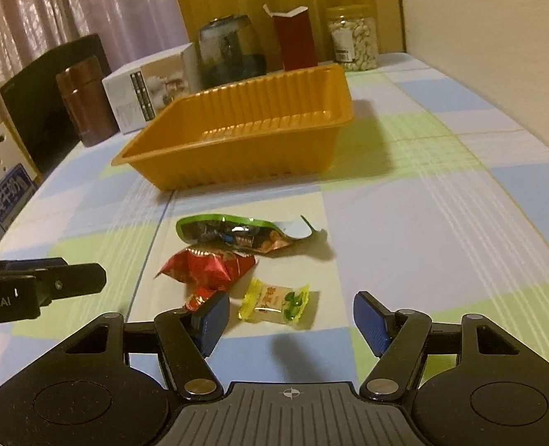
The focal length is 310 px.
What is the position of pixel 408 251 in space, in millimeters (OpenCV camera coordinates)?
(97, 21, 213)

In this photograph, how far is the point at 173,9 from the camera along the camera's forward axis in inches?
46.40

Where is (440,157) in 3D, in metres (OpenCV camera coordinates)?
(0.174, -0.069, 0.289)

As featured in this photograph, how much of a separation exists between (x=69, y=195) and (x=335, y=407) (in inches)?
21.10

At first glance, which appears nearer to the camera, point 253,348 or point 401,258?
point 253,348

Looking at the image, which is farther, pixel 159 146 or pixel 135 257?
pixel 159 146

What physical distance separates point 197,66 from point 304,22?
0.772 ft

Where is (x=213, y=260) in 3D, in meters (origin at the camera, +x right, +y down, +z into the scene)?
(-0.042, 0.026, 0.209)

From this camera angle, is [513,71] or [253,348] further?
[513,71]

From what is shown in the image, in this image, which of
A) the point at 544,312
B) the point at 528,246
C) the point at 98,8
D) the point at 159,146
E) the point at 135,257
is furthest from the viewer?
the point at 98,8

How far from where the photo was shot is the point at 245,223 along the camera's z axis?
0.234m

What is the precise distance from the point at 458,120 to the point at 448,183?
5.77 inches

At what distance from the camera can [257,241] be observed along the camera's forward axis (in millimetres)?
235

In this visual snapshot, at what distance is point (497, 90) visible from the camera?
1.108 ft

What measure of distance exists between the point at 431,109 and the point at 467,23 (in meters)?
0.182

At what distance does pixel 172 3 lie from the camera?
3.788 feet

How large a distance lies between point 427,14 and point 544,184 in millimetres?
452

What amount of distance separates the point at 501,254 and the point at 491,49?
339 millimetres

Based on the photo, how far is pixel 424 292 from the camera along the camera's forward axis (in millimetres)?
184

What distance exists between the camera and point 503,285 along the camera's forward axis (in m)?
0.166

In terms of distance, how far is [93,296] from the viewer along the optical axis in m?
0.256

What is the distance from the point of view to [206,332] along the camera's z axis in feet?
0.311

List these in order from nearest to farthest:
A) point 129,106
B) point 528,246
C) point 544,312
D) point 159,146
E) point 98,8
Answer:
point 544,312 < point 528,246 < point 159,146 < point 129,106 < point 98,8
